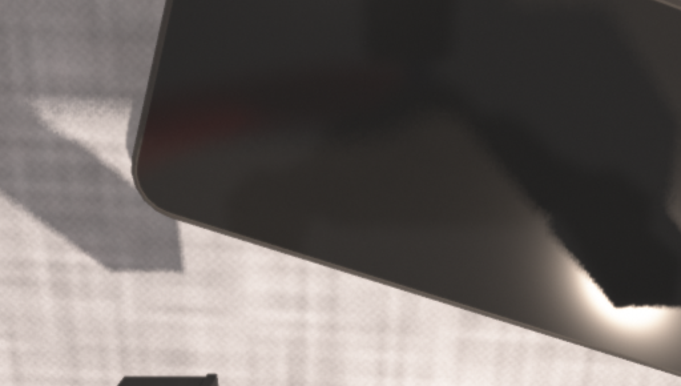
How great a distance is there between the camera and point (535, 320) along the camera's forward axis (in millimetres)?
111

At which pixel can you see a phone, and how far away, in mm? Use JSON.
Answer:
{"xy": [512, 127], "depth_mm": 99}

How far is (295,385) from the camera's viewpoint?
5.26 inches

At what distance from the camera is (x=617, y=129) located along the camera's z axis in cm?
9.6

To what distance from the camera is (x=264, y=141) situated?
0.348ft

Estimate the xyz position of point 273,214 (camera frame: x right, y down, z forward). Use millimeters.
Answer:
(-13, 4, 111)

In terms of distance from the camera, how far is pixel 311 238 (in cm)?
11.2

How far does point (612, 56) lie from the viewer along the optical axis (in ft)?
0.303

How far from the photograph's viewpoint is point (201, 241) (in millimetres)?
124

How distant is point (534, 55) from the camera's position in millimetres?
94
